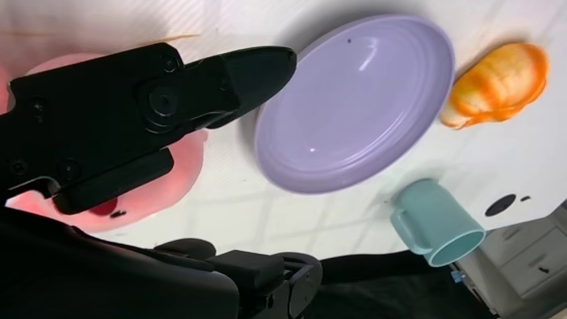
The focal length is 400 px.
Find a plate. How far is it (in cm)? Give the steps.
Location: (368, 89)
Opposite edges: (273, 182), (432, 23)
Span in pixels = √((432 - 273)² + (182 - 23)²) = 225 px
Real span ≈ 19.4 cm
Distance from the camera = focal length · real span / span in pixels = 400 · 19.4 / 225 = 34.5 cm
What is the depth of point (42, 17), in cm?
23.8
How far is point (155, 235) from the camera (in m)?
0.429
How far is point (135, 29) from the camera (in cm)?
26.3
